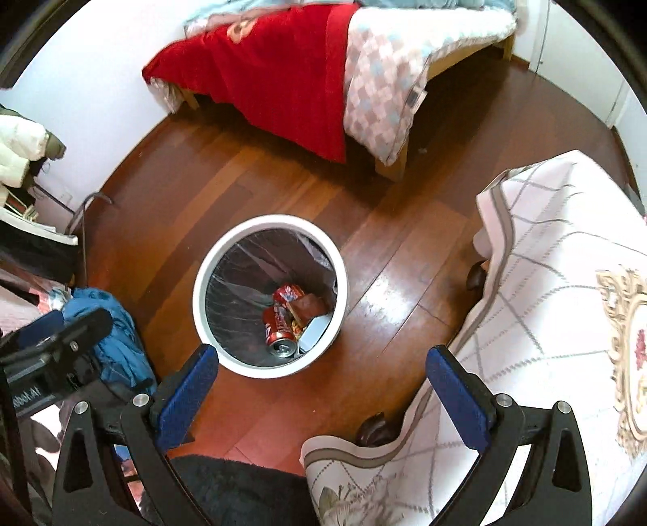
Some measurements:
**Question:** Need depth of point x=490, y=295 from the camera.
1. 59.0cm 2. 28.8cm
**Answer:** 2. 28.8cm

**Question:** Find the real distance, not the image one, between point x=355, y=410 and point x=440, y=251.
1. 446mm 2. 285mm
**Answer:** 1. 446mm

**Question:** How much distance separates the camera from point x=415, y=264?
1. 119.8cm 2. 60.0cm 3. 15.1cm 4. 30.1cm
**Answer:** 2. 60.0cm

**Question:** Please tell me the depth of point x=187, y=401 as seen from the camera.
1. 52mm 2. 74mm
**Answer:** 2. 74mm

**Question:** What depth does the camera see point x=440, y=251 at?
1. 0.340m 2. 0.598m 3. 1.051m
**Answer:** 2. 0.598m

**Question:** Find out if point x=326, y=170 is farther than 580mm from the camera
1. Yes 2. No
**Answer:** 1. Yes

